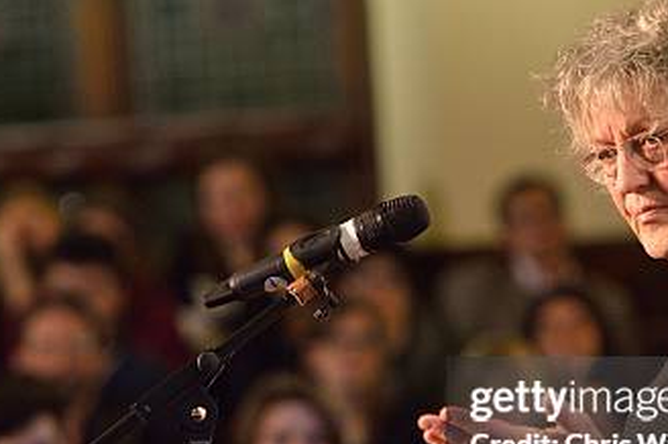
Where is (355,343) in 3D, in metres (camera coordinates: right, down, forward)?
(0.05, 0.28, 10.00)

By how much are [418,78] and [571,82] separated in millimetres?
9827

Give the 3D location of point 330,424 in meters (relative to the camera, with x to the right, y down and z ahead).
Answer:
(-0.01, 0.41, 8.74)

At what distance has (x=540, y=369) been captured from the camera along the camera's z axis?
4276mm

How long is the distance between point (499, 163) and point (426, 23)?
0.56 metres

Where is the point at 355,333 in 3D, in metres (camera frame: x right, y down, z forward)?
(0.05, 0.26, 10.05)

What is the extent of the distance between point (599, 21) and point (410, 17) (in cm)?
991

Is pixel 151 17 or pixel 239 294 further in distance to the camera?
pixel 151 17

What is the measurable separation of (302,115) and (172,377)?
10.2 meters

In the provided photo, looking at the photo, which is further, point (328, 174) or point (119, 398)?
point (328, 174)

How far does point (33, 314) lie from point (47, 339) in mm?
136

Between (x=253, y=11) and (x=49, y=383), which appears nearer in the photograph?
(x=49, y=383)

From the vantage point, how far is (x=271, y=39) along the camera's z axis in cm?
1487

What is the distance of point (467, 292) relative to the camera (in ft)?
38.6

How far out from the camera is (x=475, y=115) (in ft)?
44.7

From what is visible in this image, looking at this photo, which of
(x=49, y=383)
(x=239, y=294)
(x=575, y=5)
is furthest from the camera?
(x=575, y=5)

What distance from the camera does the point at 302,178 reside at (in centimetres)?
1478

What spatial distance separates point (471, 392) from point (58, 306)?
242 inches

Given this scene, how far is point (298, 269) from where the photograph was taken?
447 centimetres

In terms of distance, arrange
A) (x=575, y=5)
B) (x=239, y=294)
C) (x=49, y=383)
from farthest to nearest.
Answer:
(x=575, y=5) → (x=49, y=383) → (x=239, y=294)

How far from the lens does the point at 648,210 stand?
4176 mm

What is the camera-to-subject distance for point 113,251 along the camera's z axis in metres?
11.2

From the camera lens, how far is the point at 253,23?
14885 mm
